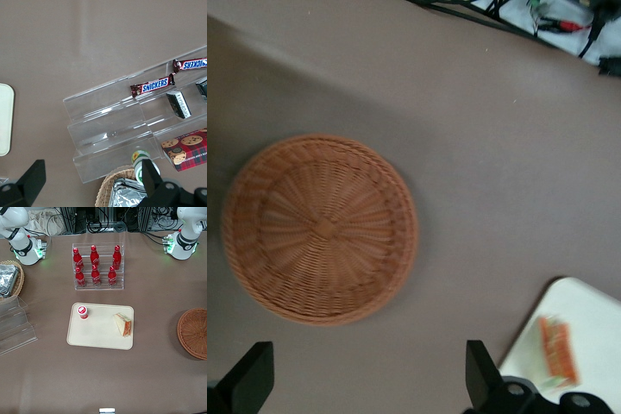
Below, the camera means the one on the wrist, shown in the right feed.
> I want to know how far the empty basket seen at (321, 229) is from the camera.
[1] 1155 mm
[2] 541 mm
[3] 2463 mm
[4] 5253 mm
[2] 541 mm
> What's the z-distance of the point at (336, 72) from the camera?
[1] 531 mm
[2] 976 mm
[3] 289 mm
[1] 531 mm
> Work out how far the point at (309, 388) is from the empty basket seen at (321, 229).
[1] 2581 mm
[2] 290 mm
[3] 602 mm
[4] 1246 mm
[2] 290 mm
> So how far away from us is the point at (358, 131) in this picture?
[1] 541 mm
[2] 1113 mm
[1] 541 mm
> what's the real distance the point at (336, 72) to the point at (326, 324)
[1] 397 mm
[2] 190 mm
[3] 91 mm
[1] 397 mm
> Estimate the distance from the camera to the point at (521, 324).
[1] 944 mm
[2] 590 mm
[2] 590 mm
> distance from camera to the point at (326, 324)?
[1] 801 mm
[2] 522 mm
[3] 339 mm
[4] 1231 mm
[2] 522 mm
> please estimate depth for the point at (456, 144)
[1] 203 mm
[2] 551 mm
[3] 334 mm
[2] 551 mm
